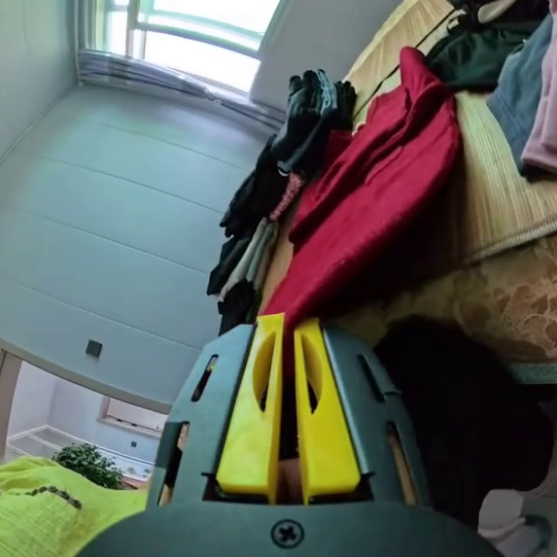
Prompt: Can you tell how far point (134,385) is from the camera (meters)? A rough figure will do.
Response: 1.9

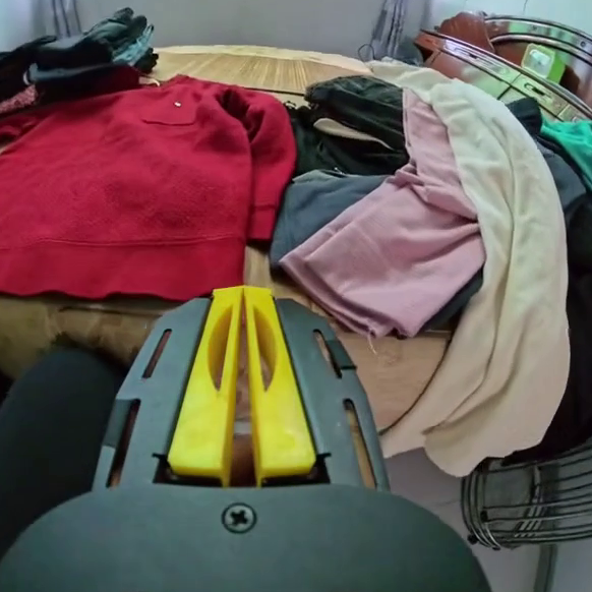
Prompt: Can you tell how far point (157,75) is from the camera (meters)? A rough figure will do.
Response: 0.8

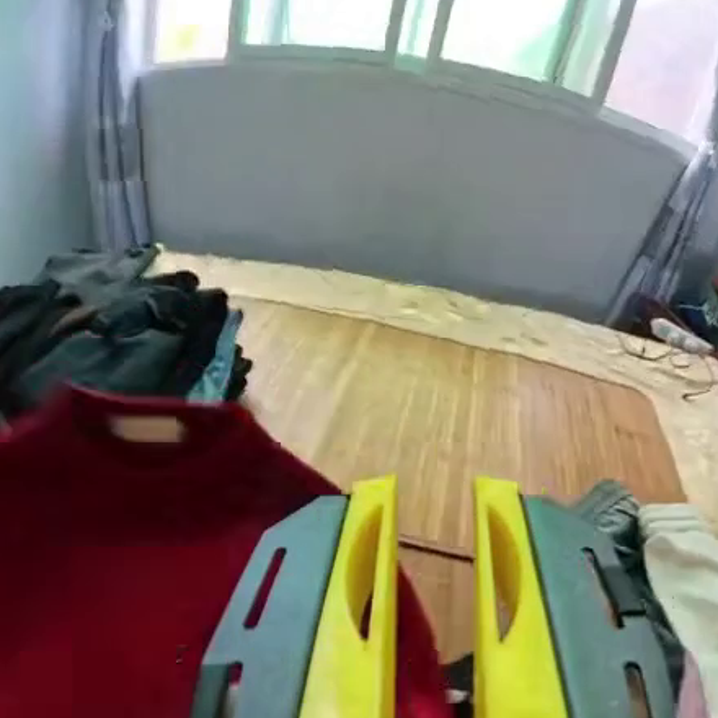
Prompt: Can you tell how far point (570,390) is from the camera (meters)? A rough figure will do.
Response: 1.2

